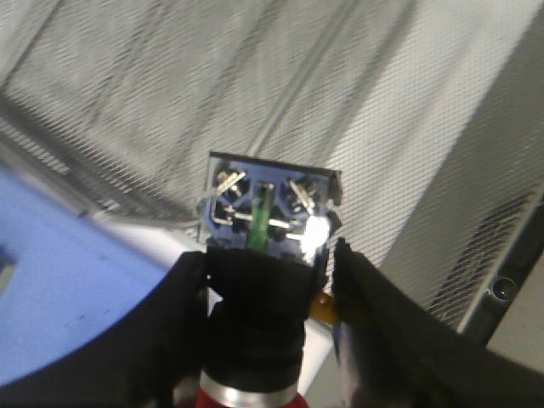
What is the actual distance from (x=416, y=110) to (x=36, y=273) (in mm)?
379

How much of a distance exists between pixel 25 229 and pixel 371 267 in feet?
1.288

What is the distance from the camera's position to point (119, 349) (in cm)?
6.8

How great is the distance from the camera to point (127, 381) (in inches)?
2.28

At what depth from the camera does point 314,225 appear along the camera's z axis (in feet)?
0.355

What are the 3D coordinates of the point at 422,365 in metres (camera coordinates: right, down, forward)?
(0.021, 0.026, 0.060)

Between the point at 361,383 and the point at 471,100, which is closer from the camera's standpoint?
the point at 361,383

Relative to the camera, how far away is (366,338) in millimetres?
88

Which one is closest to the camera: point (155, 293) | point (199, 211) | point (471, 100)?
point (155, 293)

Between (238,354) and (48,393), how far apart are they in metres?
0.058

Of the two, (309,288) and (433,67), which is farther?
(433,67)

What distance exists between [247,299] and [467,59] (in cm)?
35.0

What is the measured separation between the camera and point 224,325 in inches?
4.28

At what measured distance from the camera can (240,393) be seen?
0.105 metres

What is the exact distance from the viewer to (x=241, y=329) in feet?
0.352

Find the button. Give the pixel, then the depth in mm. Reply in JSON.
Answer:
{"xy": [259, 290], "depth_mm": 109}

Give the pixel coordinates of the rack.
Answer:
(280,94)

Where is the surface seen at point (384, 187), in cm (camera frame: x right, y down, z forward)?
(9.9, 0.0, 37.3)

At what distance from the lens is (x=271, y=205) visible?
4.29 inches
